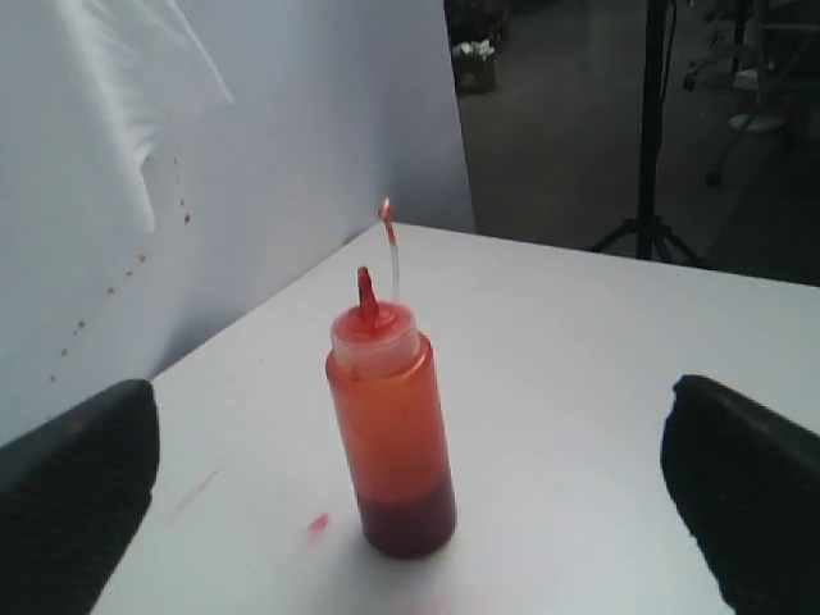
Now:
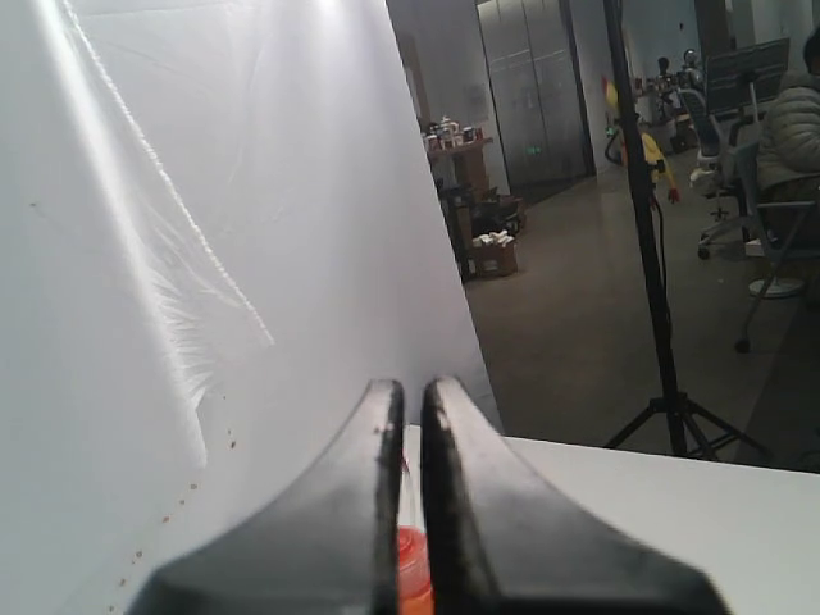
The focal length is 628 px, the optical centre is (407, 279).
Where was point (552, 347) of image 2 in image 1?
[523, 170]
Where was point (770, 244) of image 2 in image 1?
[767, 72]
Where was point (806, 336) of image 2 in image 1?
[777, 174]
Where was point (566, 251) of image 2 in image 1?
[548, 71]
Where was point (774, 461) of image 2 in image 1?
hidden
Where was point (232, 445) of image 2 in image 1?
[186, 219]
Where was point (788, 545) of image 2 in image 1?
[790, 351]
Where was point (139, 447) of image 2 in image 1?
[71, 202]
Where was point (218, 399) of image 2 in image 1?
[167, 161]
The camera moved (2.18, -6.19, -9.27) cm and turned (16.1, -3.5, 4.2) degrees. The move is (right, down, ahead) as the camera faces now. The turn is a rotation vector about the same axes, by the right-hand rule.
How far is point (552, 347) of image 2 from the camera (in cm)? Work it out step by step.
In image 1: (523, 170)
Lens distortion: small
Without the rotation = (523, 170) rotated by (-16.1, 3.5, -4.2) degrees = (560, 338)
Disparity in y = 338 - 347 = -9 px, too small to triangulate
Estimated depth ≈ 346.2 cm
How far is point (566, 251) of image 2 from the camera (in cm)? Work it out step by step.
In image 1: (548, 71)
Lens distortion: small
Without the rotation = (548, 71) rotated by (-16.1, 3.5, -4.2) degrees = (572, 242)
Disparity in y = 242 - 251 = -9 px, too small to triangulate
Estimated depth ≈ 535.2 cm
